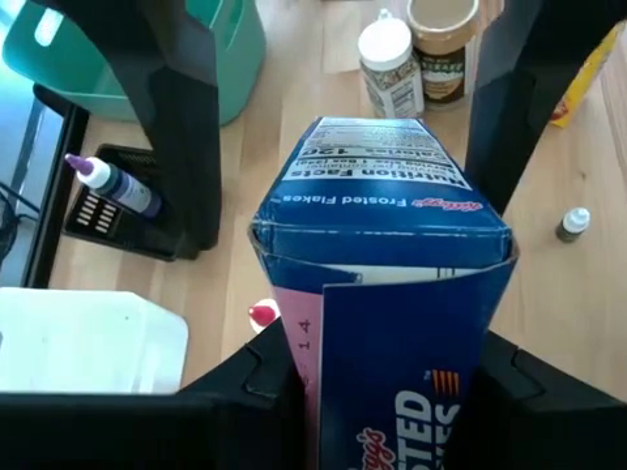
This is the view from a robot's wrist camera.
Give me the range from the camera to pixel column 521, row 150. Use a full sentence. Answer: Seen from the camera, pixel column 521, row 150 lies at a depth of 11 cm.
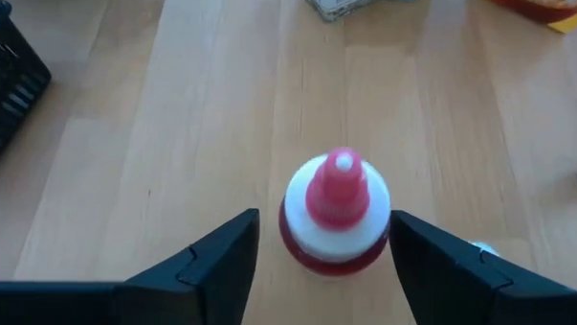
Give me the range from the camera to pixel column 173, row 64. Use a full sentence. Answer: Seen from the camera, pixel column 173, row 64 lies at a depth of 22 cm.
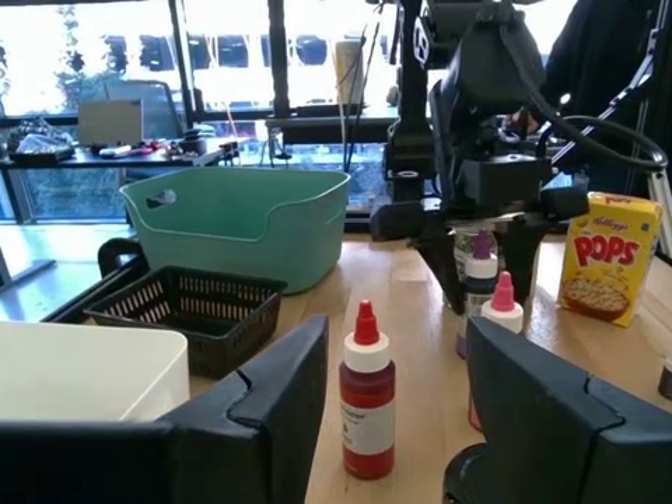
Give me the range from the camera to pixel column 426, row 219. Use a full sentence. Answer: Seen from the camera, pixel column 426, row 219 lies at a depth of 38 cm.
